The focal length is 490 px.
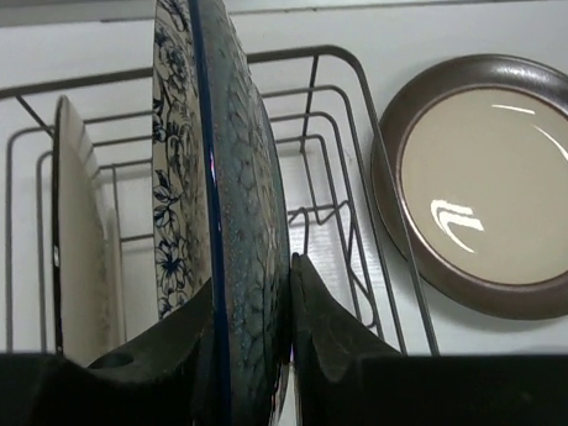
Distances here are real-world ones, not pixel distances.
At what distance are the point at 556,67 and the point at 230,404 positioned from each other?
1.556 feet

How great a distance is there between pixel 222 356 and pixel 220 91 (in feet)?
0.175

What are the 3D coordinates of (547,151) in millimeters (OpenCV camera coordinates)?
(225, -53, 412)

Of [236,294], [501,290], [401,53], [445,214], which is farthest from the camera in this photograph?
[401,53]

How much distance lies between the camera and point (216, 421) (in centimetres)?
8.1

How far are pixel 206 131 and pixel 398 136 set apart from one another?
0.321 m

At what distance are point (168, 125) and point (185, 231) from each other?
0.043 metres

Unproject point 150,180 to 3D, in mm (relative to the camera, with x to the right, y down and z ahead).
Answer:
(-110, -27, 401)

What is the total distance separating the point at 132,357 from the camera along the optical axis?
75mm

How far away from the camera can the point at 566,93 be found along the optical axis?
0.410 meters

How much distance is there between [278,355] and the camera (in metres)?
0.112

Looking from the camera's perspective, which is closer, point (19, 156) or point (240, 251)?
point (240, 251)

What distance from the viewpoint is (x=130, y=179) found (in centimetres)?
40.0

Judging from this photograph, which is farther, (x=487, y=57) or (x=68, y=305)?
(x=487, y=57)

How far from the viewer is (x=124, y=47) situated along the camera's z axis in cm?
43.8

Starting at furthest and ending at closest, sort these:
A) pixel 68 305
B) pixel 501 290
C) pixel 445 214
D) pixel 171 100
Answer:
pixel 445 214 > pixel 501 290 > pixel 171 100 > pixel 68 305

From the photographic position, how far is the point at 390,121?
0.396 metres

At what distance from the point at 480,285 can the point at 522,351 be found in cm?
6.2

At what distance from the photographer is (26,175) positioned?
1.307ft

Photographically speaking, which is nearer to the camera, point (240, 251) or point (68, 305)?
point (240, 251)

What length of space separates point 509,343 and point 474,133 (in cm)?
17.4

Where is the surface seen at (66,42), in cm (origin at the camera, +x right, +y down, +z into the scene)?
(-19.8, -15.5, 43.8)

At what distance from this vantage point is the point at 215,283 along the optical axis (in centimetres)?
9.3
